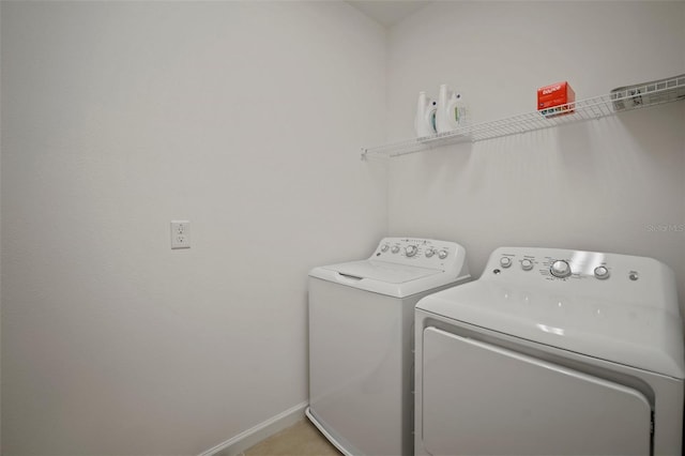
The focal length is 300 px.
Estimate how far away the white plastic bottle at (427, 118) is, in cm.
171.9
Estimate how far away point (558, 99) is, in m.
1.220
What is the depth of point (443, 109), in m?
1.632
